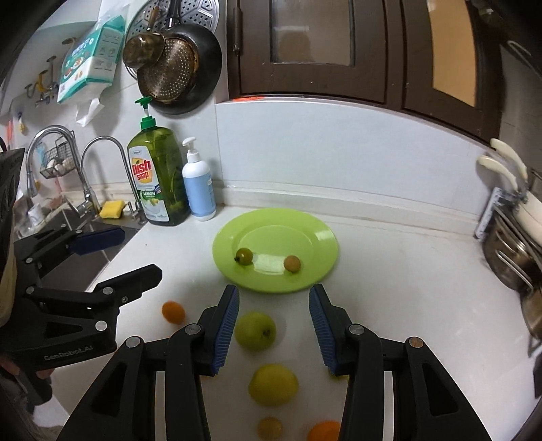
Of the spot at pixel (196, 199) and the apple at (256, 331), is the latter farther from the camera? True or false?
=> false
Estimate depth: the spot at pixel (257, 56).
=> 34.8 cm
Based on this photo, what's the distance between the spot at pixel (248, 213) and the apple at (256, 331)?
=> 27.8 cm
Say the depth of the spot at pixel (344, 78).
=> 34.6 cm
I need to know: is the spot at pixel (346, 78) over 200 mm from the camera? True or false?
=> true
